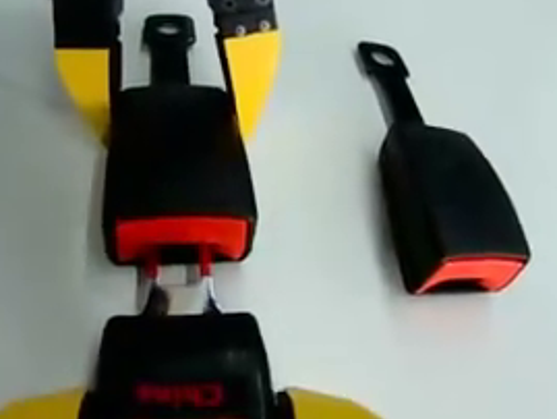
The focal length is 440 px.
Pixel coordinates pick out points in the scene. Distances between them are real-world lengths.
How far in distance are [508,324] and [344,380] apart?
0.271 ft

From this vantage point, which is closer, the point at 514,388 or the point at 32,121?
the point at 514,388

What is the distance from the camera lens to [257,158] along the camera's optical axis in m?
0.187

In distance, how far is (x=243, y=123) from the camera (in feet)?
0.568

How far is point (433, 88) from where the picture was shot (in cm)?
24.6

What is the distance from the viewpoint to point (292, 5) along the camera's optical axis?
0.268 m

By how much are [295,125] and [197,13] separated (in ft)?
0.337

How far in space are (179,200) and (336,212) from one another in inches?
2.80

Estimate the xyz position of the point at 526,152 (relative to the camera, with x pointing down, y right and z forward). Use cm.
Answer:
(-3.2, 15.4, 23.5)

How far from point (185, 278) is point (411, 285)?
3.31 inches

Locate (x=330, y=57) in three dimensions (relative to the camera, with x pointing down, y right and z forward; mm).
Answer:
(-86, 33, 241)

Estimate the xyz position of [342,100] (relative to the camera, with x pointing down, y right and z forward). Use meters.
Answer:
(-0.055, 0.035, 0.221)

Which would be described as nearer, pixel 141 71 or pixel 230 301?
pixel 230 301

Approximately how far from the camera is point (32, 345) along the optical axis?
123 millimetres

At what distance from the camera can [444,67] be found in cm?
26.3

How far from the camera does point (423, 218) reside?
15.6 centimetres

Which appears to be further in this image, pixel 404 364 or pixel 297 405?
pixel 404 364

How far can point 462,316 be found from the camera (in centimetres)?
16.6

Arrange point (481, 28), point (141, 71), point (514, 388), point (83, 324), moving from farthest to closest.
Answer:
1. point (481, 28)
2. point (141, 71)
3. point (514, 388)
4. point (83, 324)

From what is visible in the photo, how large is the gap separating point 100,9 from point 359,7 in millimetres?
208

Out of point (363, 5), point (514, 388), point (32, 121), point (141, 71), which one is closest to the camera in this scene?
point (514, 388)

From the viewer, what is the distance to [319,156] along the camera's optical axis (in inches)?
7.68

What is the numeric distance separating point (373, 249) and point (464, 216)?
0.129 feet
